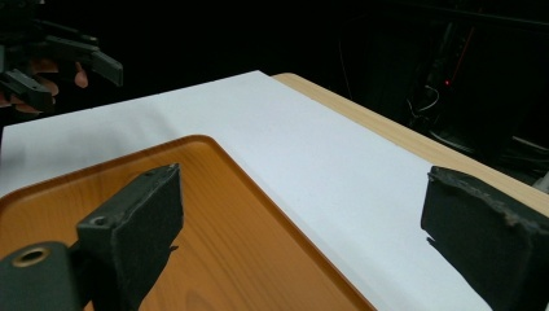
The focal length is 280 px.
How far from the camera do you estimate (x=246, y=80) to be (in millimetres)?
638

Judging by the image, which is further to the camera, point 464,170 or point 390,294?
point 464,170

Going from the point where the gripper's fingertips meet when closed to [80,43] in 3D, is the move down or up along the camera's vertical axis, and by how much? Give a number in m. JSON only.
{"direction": "up", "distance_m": 0.135}

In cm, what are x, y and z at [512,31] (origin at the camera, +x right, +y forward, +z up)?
(70.7, 82.8, 37.0)

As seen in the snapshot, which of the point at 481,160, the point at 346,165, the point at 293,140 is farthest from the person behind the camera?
the point at 481,160

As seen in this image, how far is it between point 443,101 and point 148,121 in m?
1.616

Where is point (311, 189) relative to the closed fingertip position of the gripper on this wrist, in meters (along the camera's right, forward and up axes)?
(0.039, 0.240, -0.033)

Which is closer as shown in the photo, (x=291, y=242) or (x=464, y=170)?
(x=291, y=242)

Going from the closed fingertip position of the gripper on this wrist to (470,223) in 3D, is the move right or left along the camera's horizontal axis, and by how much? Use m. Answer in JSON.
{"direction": "right", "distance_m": 0.043}

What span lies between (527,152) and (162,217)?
2.110 metres

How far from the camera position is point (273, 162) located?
0.396m

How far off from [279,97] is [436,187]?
501mm

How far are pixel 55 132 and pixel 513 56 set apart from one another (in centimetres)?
166.6

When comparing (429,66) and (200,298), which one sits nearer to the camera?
(200,298)

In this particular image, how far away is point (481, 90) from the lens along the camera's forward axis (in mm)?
1418

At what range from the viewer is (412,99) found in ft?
4.964

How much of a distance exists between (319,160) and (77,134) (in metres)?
0.389

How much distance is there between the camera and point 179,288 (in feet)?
0.806

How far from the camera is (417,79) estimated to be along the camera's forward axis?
1.435 meters

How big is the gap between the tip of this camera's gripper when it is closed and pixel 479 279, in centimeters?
6.4

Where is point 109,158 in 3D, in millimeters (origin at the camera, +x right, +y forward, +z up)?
(-235, 401, -3)

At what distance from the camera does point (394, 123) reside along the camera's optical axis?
52.4cm

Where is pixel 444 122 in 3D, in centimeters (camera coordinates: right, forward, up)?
(100.9, 164.4, 20.1)

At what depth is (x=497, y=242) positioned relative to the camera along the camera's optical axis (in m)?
0.065

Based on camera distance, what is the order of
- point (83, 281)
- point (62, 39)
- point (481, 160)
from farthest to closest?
point (481, 160)
point (62, 39)
point (83, 281)

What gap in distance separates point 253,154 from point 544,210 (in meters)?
0.382

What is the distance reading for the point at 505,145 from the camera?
1270mm
